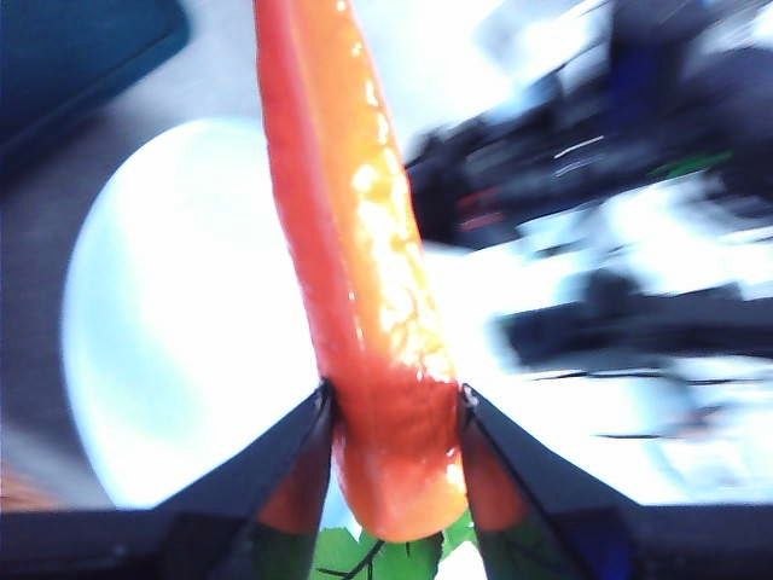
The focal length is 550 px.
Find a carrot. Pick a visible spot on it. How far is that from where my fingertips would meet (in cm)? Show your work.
Where the fingertips would meet: at (395, 401), depth ~ 13.3 cm
Carrot: at (356, 267), depth ~ 12.2 cm
Forward = object depth - fingertip depth = 12.2 - 13.3 = -1.1 cm
Right of the fingertips ~ -0.9 cm
Down from the fingertips ~ -3.2 cm
Total distance = sqrt(forward**2 + right**2 + down**2) = sqrt((-1.1)**2 + (-0.9)**2 + (-3.2)**2) = 3.5 cm
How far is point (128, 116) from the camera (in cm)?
30.2
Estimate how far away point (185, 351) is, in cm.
28.6
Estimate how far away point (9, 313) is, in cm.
24.0
